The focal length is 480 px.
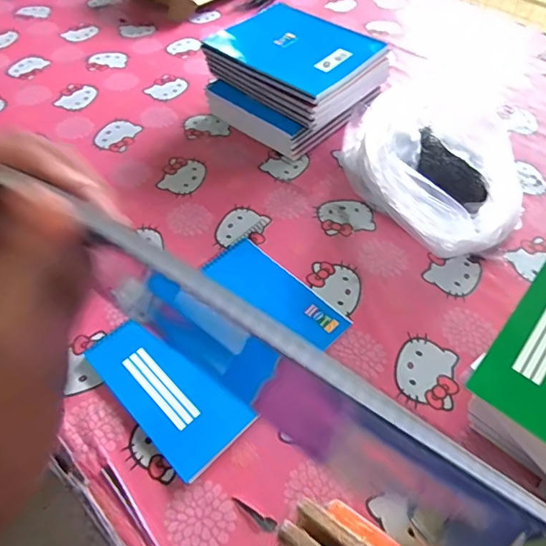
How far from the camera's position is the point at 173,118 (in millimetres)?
878

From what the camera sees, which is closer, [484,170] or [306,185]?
[484,170]

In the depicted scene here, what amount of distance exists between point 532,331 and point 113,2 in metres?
1.204

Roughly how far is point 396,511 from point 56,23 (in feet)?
3.928

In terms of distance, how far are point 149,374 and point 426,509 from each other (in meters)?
0.324

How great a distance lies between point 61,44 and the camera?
1.062 meters

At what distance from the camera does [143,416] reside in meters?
0.545

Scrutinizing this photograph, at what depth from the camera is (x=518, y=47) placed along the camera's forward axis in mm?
1010

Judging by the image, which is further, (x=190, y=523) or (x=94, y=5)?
(x=94, y=5)

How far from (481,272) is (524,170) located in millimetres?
244

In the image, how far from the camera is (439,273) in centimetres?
64.3

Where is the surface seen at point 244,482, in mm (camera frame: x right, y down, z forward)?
(-27, 207, 503)

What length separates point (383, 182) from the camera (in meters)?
0.626

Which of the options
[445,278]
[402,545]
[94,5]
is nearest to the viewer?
[402,545]

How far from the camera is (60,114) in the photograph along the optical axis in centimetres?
89.3

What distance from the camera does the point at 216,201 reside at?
0.739 m

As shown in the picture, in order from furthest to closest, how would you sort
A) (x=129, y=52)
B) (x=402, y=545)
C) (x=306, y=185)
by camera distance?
(x=129, y=52)
(x=306, y=185)
(x=402, y=545)

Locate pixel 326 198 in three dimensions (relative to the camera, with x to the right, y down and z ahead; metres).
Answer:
(0.085, -0.118, 0.738)

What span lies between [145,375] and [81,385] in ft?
0.236

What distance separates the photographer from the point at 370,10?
1.121 m

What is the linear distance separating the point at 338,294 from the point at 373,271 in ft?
0.202

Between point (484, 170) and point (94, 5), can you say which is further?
point (94, 5)

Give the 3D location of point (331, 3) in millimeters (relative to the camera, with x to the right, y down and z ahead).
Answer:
(146, -668, 1135)
